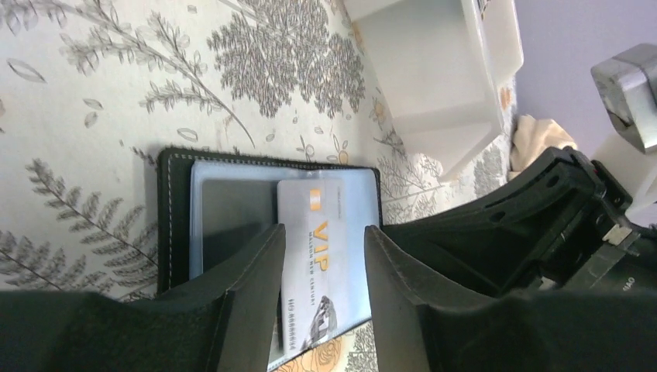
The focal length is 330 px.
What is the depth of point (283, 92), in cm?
17.7
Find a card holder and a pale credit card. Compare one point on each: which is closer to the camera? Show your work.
Card holder: at (177, 158), depth ≈ 12.3 cm
Pale credit card: at (311, 198), depth ≈ 17.3 cm
Compare the depths: 12.3 < 17.3
Closer: card holder
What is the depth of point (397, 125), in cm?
26.1
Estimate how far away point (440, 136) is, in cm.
24.4
